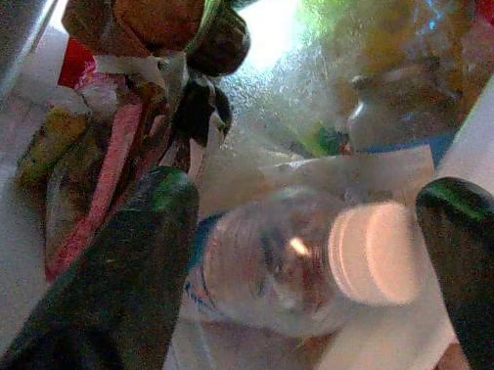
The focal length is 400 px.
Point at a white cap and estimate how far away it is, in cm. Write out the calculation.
Position in the image: (377, 250)
Edge pixels: (371, 205), (384, 305)
Apparent size = √((384 − 371)² + (305 − 205)²) = 101 px
Physical size ≈ 2.6 cm
Depth = focal length × physical size ÷ apparent size = 400 × 2.6 ÷ 101 = 10.3 cm
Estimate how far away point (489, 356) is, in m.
0.074
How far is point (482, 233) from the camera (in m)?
0.073
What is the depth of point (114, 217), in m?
0.075
